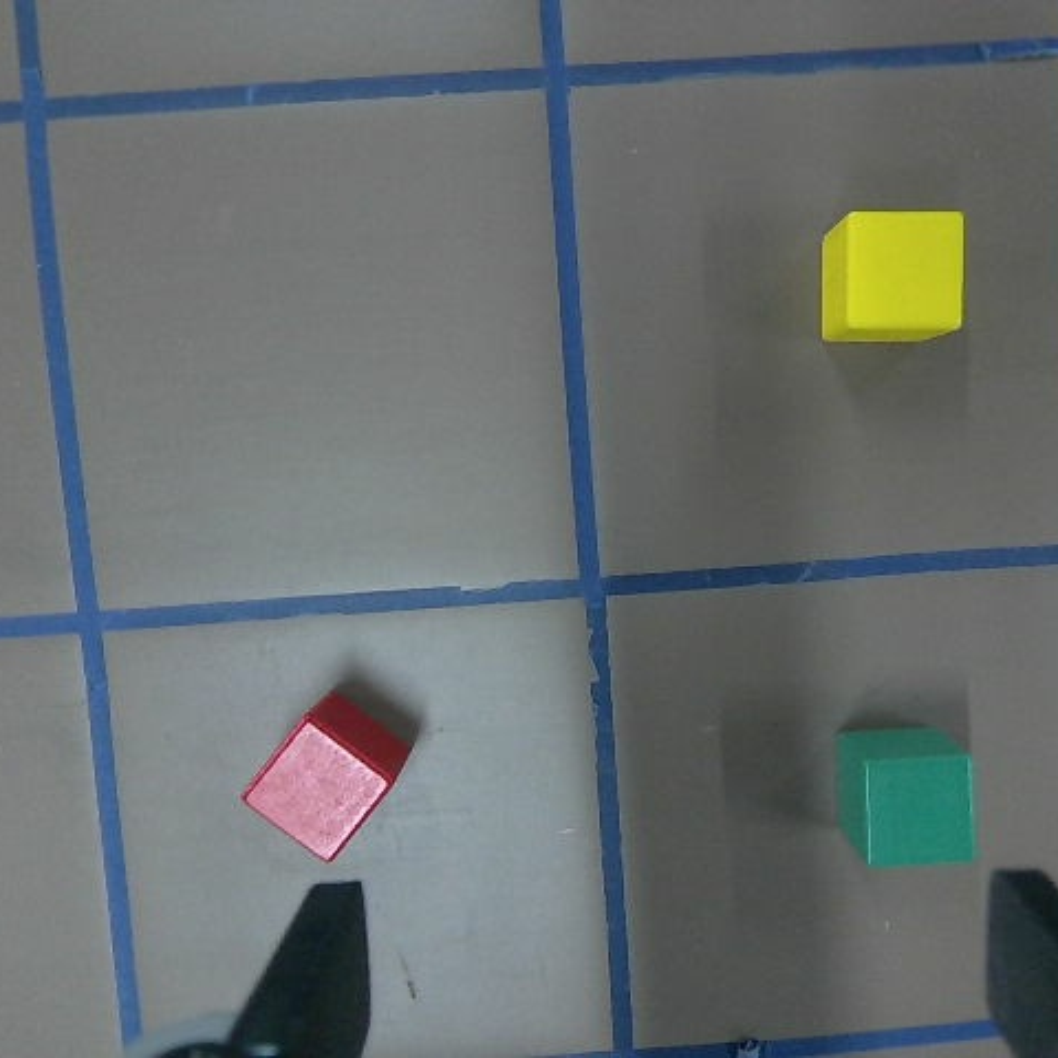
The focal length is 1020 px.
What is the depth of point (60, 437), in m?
0.49
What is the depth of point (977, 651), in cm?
50.8
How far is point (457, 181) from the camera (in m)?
0.48
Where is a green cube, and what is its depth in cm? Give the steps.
Position in the image: (904, 776)
Edge pixels: (903, 728), (909, 864)
Apparent size = √((909 - 903)² + (864 - 728)²) = 136 px
Real size ≈ 6.3 cm
Distance = focal length × real size / apparent size = 1020 × 6.3 / 136 = 47.2 cm
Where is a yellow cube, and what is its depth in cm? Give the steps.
Position in the image: (895, 263)
Edge pixels: (823, 276), (962, 276)
Apparent size = 962 - 823 = 139 px
Real size ≈ 6.2 cm
Distance = focal length × real size / apparent size = 1020 × 6.2 / 139 = 45.5 cm
